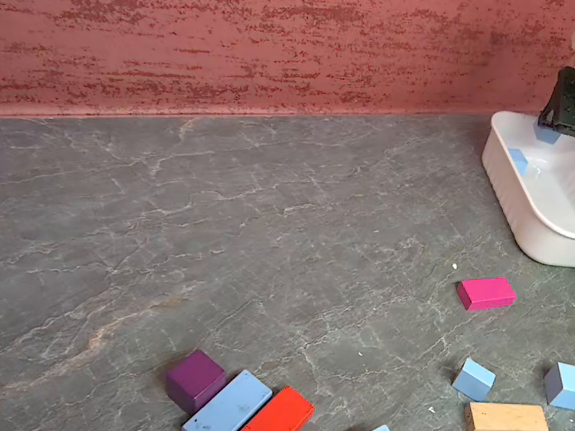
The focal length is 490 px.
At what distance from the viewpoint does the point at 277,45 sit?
64.5 centimetres

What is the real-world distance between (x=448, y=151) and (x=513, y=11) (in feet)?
0.758

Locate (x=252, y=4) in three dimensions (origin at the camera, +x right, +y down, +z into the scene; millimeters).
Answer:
(-29, -217, 604)

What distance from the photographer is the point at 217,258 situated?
1.628ft

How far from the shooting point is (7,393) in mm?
386

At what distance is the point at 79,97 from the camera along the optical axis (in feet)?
2.062

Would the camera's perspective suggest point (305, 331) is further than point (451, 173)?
No

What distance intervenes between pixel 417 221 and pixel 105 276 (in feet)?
1.067

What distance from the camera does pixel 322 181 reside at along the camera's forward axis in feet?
1.969

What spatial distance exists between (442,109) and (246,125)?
1.145ft

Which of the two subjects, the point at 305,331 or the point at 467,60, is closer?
the point at 305,331

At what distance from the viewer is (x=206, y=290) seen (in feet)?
1.531

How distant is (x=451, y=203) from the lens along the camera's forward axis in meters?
0.616

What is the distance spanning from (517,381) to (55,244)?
0.433 metres

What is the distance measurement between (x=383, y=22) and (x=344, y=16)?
57 millimetres

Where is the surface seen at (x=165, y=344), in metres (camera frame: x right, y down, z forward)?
(-0.092, 0.099, 0.425)

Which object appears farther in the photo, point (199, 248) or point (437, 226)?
point (437, 226)

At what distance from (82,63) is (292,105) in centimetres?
23.7

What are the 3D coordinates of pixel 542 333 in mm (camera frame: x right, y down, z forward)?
(276, 120, 476)

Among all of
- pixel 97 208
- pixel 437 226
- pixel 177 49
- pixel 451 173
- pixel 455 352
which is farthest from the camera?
pixel 451 173

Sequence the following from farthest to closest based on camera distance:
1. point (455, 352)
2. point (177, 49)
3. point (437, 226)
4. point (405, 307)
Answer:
1. point (177, 49)
2. point (437, 226)
3. point (405, 307)
4. point (455, 352)

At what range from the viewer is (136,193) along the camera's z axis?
54.3cm

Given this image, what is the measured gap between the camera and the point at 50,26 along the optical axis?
1.879 ft
